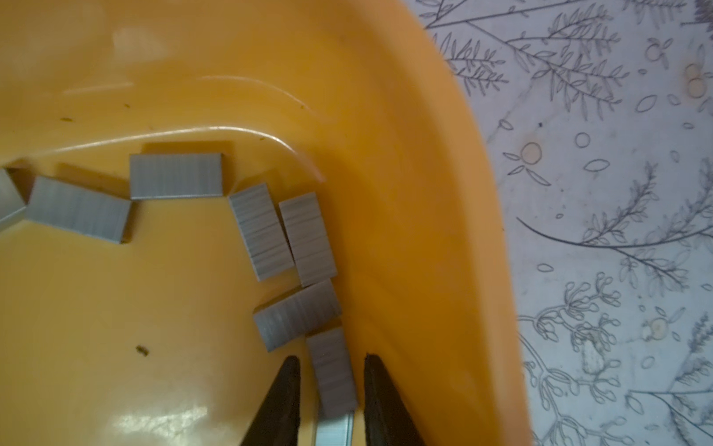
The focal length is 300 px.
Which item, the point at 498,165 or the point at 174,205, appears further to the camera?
the point at 498,165

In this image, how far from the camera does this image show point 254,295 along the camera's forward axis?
0.095m

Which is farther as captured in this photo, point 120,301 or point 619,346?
point 619,346

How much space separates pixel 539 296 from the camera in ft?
0.410

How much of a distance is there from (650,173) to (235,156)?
16.3 cm

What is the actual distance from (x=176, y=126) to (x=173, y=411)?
0.084 m

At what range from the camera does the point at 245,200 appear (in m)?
0.088

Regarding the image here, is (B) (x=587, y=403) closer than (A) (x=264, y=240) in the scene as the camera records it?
No

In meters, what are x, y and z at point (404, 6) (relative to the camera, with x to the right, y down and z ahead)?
(0.017, -0.072, 0.103)

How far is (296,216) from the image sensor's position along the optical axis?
9.2cm

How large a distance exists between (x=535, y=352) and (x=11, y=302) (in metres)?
0.179

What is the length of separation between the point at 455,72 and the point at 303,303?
0.306 ft

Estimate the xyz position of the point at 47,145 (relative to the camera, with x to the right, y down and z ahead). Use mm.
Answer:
(-89, -21, 77)

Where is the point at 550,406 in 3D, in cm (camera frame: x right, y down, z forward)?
(7.7, 6.8, 13.1)

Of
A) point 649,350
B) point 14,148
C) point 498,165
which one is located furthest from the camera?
point 649,350

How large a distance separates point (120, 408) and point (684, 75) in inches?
9.40

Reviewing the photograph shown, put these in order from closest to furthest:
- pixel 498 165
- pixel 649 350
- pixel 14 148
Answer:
pixel 14 148 < pixel 498 165 < pixel 649 350

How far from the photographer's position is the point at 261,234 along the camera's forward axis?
0.090 meters

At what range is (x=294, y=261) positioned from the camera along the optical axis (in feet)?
0.309

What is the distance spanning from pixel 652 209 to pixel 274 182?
15.3 centimetres

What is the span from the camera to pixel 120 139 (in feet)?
0.268

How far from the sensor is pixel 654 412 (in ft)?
0.465

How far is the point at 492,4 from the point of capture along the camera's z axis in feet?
0.361
